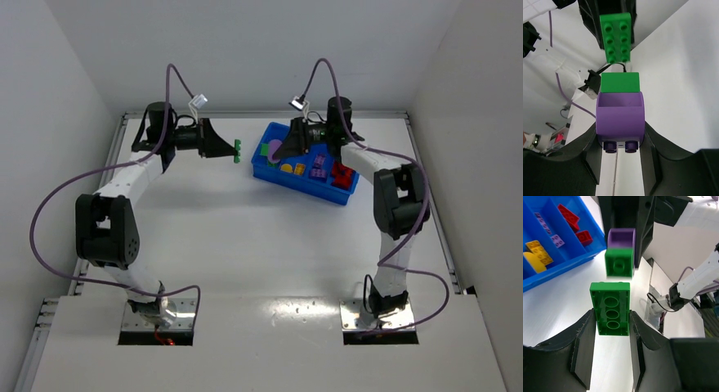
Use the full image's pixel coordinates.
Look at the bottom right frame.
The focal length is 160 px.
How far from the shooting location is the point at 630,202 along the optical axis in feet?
0.76

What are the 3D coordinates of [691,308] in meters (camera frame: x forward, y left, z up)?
(1.081, -0.479, -0.098)

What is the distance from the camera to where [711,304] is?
1.71m

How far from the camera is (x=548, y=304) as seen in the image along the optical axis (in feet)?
1.23

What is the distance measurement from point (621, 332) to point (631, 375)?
382mm

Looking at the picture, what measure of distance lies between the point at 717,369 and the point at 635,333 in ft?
0.20

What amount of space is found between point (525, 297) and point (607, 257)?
10.01 inches

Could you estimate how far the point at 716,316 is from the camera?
14.384 feet

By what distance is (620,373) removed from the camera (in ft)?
1.49

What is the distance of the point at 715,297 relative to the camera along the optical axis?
1.66 m

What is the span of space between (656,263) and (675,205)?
23.75 inches

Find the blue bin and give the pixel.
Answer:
[540,279]

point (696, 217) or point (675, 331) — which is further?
point (675, 331)

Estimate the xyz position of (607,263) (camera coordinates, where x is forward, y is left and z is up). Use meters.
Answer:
(0.188, 0.016, 0.036)

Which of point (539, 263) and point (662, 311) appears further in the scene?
point (662, 311)

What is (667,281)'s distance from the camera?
3.039 ft

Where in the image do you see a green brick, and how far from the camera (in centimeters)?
[610, 306], 13.5 centimeters

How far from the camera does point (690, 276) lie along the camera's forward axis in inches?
21.29

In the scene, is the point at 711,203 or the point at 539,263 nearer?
the point at 711,203
